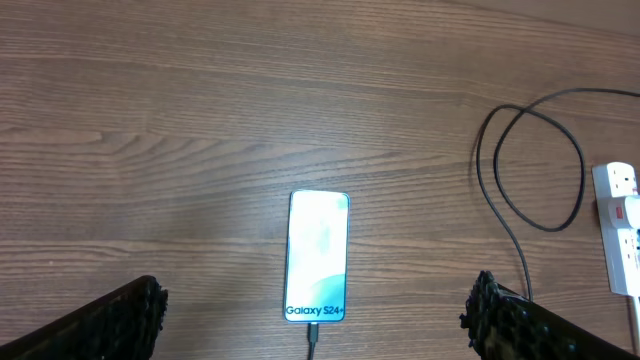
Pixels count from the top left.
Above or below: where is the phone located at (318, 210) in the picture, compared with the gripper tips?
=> above
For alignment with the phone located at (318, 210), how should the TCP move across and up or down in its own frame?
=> 0.003 m to the left; 0.142 m down
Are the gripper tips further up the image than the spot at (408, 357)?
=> yes
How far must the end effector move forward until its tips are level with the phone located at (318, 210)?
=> approx. 0.282 m
